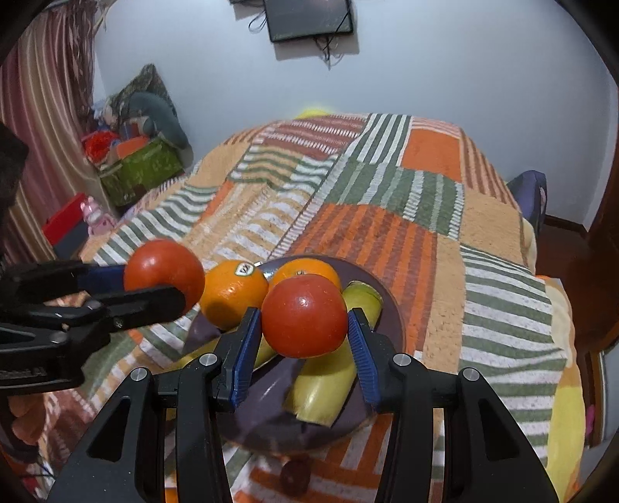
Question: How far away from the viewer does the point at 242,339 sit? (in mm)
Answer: 87 millimetres or so.

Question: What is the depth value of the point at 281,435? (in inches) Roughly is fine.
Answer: I'd say 5 inches.

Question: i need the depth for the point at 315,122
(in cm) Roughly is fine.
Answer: 48 centimetres.

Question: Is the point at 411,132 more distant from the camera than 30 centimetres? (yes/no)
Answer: yes

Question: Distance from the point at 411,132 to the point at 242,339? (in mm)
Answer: I get 520 millimetres.

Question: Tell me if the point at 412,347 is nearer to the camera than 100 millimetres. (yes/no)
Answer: no

